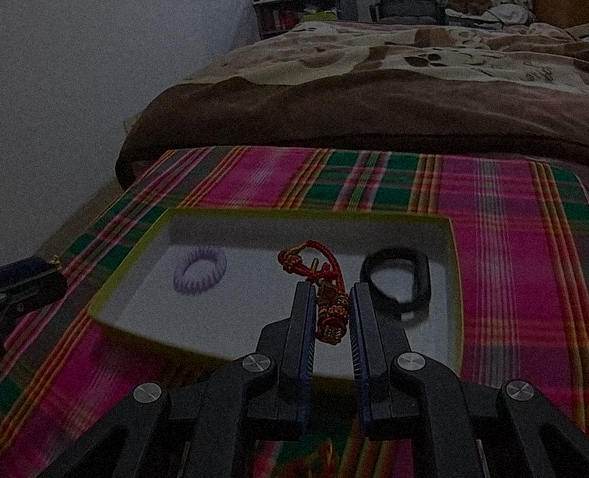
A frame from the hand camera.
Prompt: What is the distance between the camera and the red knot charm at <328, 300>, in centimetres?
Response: 13.5 centimetres

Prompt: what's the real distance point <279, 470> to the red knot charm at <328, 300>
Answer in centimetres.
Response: 12.6 centimetres

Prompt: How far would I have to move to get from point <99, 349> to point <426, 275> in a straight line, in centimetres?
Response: 27.8 centimetres

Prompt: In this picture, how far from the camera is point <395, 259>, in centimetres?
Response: 29.0 centimetres

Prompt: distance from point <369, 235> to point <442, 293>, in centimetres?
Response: 8.2 centimetres

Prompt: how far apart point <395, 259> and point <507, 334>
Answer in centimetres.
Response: 11.4 centimetres

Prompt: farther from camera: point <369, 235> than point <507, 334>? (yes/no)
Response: yes

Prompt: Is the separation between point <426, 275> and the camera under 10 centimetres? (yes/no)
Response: no

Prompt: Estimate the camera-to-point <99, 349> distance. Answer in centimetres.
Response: 26.6 centimetres

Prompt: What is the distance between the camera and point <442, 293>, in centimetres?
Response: 25.3 centimetres

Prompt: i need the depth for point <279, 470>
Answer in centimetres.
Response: 17.9 centimetres

